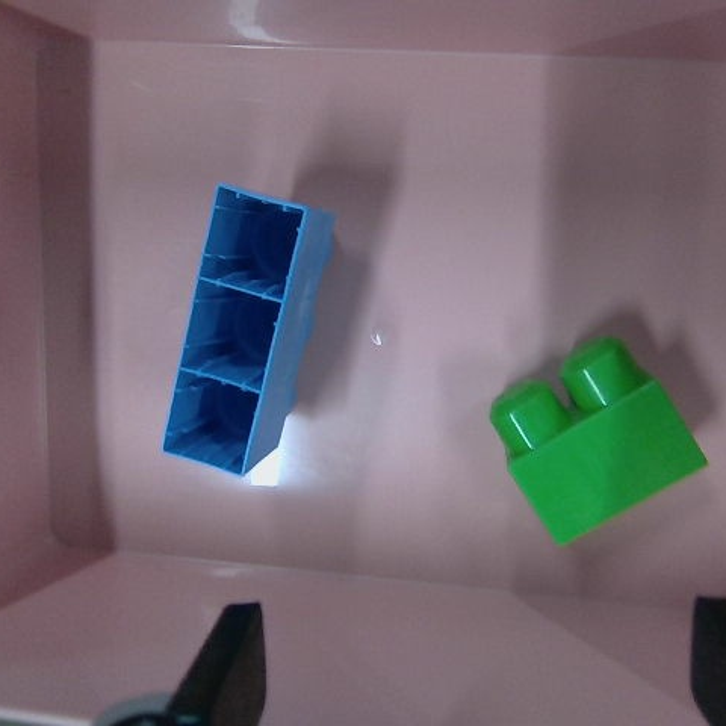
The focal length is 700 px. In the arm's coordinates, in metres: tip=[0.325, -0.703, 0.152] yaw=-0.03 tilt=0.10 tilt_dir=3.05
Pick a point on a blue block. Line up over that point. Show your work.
Blue block: at (269, 245)
Spot straight below the gripper: (483, 463)
Gap right in the picture ≈ -0.077 m
Gap up in the picture ≈ 0.092 m
Picture right, in the arm's axes = (cos(yaw), sin(yaw)) = (cos(-0.03), sin(-0.03)) = (1.000, -0.030)
Picture up, in the arm's axes = (-sin(yaw), cos(yaw)) = (0.030, 1.000)
Move = gap right × picture right + gap up × picture up = -0.077 × (1.000, -0.030) + 0.092 × (0.030, 1.000) = (-0.074, 0.094) m
New position = tip + move = (0.325, -0.703) + (-0.074, 0.094) = (0.251, -0.609) m
Length of the move = √((-0.074)² + 0.094²) = 0.120 m
Lined up to begin with (within 0.02 m)? 0.120 ≥ 0.02, so no
